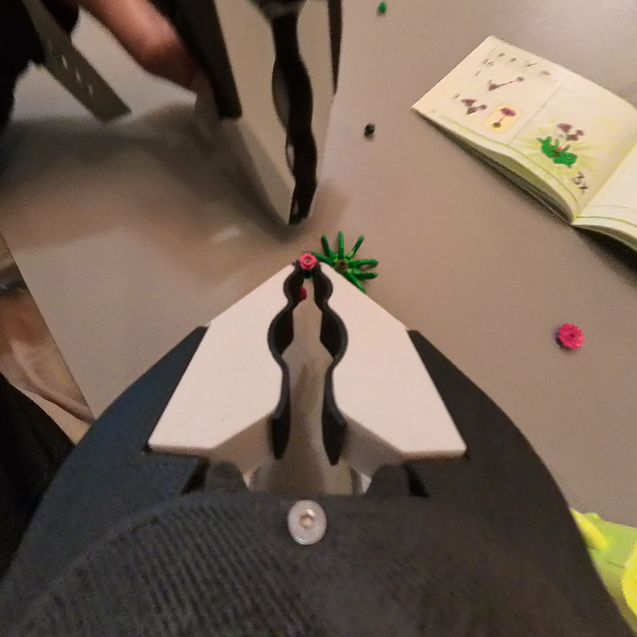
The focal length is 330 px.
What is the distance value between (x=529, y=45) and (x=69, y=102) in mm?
354

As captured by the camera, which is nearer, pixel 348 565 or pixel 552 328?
pixel 348 565

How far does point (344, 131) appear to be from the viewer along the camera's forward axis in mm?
225

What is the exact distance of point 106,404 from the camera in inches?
6.93

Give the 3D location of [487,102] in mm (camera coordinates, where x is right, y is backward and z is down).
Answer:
(123, -230, -158)

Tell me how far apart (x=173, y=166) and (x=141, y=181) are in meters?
0.022

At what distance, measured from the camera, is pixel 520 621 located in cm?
4.5

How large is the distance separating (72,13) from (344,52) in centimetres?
17.6

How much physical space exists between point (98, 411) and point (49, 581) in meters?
0.149

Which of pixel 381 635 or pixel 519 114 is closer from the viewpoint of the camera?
pixel 381 635

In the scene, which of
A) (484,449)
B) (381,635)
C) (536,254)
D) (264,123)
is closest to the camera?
(381,635)

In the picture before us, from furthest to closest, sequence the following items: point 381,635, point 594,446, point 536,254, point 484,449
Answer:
1. point 536,254
2. point 594,446
3. point 484,449
4. point 381,635

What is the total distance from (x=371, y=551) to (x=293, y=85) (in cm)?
18.3

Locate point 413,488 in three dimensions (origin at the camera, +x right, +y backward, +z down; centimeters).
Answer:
(1.7, -6.3, 3.0)

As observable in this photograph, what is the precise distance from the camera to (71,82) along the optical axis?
0.172m

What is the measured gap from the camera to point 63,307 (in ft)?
0.603

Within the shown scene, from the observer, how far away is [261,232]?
0.204 meters

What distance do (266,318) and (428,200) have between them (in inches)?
6.71

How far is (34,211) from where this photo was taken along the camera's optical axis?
0.194m

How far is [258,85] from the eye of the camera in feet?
0.431

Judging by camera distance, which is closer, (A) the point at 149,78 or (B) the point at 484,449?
(B) the point at 484,449

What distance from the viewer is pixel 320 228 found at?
20.8cm

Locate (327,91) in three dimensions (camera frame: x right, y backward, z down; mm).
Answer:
(5, -161, -118)
